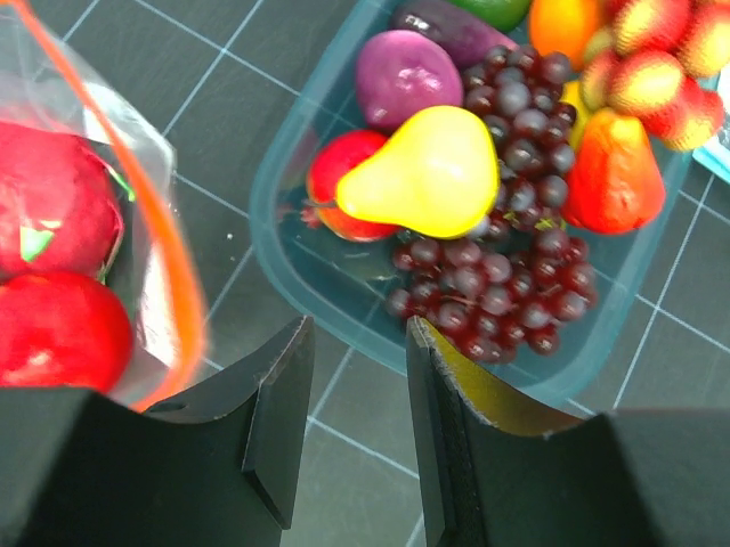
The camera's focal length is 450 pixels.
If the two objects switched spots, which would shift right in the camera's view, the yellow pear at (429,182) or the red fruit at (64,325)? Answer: the red fruit
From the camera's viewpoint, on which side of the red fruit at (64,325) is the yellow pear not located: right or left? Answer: left
